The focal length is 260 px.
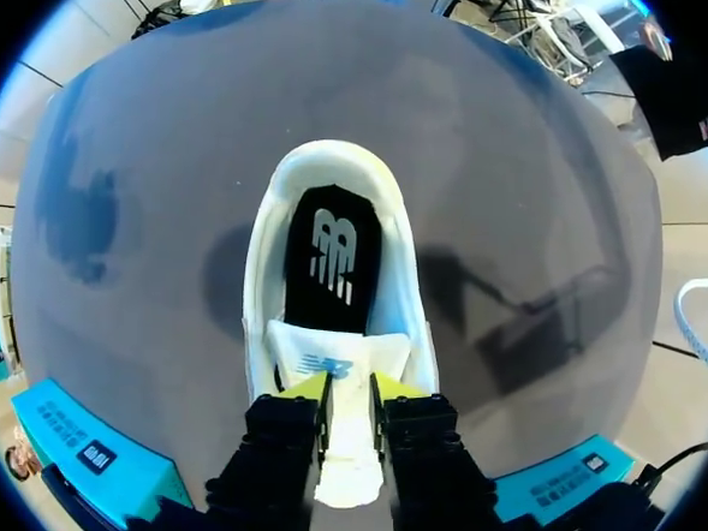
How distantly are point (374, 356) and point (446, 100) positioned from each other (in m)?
0.249

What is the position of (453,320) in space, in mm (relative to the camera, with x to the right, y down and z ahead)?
(90, 49, 212)

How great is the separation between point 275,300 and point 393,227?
0.236 ft

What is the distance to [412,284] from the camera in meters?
0.120

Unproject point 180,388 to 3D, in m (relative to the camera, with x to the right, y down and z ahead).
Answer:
(-0.179, 0.125, 0.194)

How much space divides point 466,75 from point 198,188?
31.0cm

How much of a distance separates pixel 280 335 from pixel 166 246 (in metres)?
0.171

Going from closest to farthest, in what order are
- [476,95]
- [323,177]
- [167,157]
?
[323,177], [167,157], [476,95]

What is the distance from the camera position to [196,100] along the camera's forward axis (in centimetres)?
18.9

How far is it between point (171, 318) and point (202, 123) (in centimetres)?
19.5

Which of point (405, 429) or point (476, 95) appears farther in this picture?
point (476, 95)

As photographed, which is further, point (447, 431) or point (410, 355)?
point (410, 355)

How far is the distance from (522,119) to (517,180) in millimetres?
91

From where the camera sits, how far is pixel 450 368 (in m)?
0.213

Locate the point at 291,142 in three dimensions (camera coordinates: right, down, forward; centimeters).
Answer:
(-5.4, -10.8, 19.9)

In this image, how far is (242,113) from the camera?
0.195m

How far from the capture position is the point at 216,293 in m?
0.197

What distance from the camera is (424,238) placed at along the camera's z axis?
0.209m

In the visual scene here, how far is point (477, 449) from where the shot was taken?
22.0cm

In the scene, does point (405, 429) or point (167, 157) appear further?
point (167, 157)

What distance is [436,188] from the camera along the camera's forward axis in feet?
0.686

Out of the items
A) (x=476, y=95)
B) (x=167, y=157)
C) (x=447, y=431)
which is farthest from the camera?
(x=476, y=95)

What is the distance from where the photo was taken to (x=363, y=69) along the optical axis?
20.2 cm
